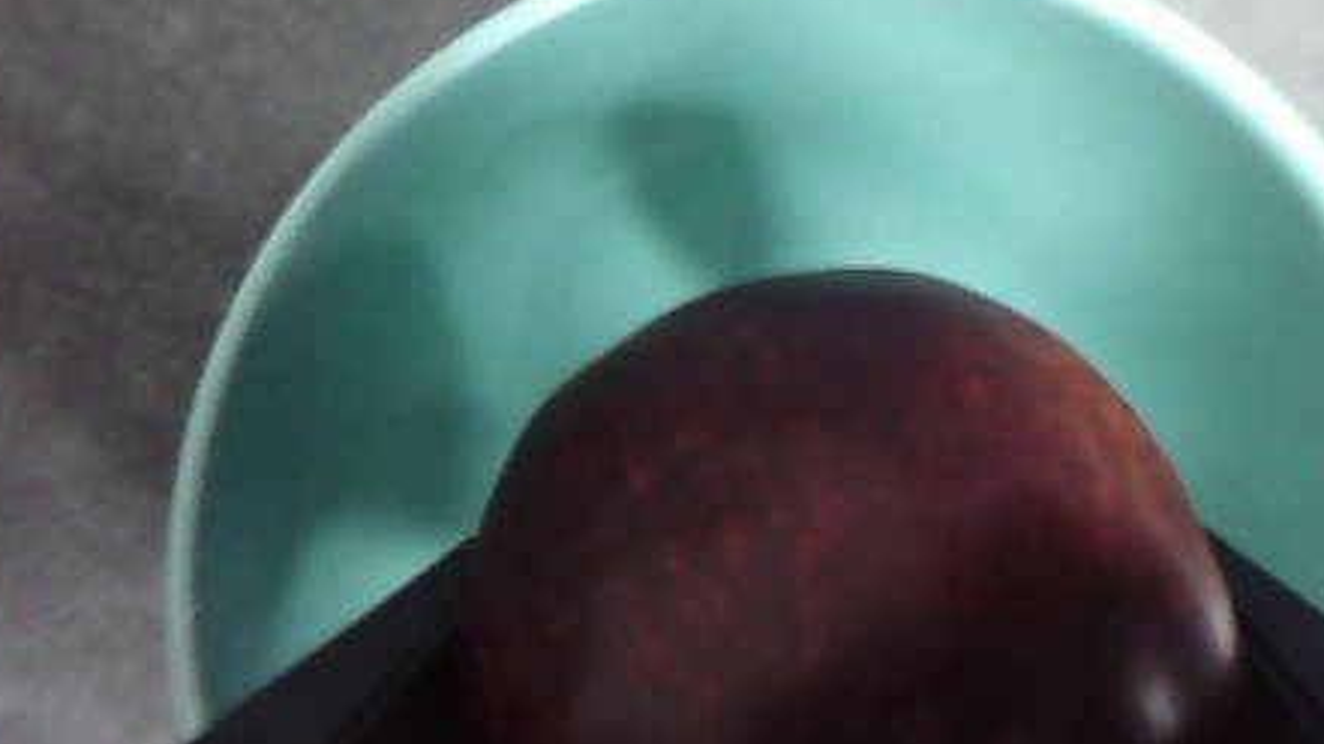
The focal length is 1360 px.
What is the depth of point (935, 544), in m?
0.086
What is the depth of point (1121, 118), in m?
0.145
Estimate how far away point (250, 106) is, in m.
0.172
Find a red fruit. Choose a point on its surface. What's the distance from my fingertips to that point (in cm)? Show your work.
Where the fingertips would meet: at (853, 569), depth: about 12.3 cm
Red fruit: at (857, 652), depth: about 8.2 cm
Ahead = object depth - fingertip depth = 8.2 - 12.3 = -4.1 cm
Right of the fingertips: about 0.0 cm
Down from the fingertips: about -0.5 cm
Straight-line distance = sqrt(ahead^2 + right^2 + down^2) = sqrt((-4.1)^2 + 0.0^2 + (-0.5)^2) = 4.1 cm
